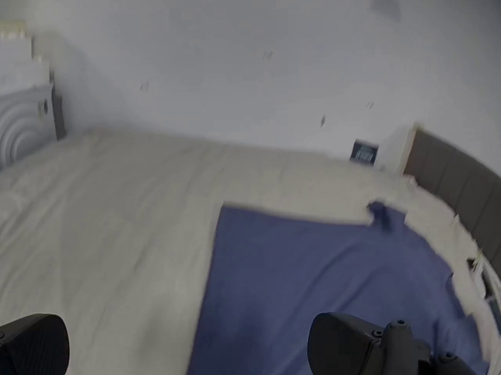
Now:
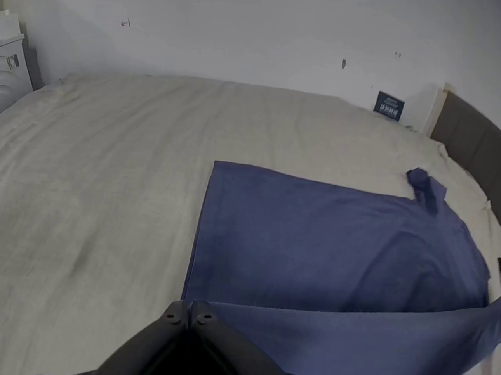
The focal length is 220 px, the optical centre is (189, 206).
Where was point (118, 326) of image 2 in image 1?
[171, 295]
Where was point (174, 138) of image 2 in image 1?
[193, 188]
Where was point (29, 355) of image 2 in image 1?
[104, 319]
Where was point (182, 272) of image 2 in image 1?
[208, 266]
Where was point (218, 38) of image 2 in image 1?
[220, 104]
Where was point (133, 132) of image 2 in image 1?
[161, 182]
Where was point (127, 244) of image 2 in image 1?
[171, 251]
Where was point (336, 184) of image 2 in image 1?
[307, 217]
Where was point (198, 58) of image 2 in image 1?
[203, 121]
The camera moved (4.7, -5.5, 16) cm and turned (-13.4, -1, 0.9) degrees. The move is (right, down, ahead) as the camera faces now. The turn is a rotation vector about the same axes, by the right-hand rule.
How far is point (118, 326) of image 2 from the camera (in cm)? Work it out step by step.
In image 1: (171, 295)
Lens distortion: too large to triangulate
Depth: about 18.5 cm
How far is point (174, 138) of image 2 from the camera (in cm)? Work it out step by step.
In image 1: (193, 188)
Lens distortion: small
Without the rotation = (193, 188) rotated by (13.4, 1, -0.9) degrees = (196, 134)
Parallax in x = 196 - 174 = 22 px
Pixels from centre = 196 - 189 = 7 px
Depth = (focal length * move right - pixels from centre * move ahead) / parallax = (220 * 4.7 - 7 * 16) / 22 = (1034 - 112) / 22 = 922 / 22 = 41.9 cm
